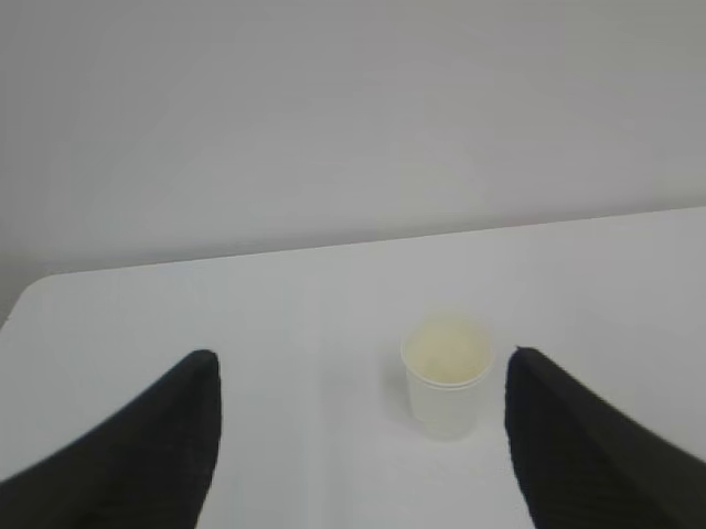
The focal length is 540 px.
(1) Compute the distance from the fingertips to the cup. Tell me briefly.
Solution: I estimate 0.335 metres.
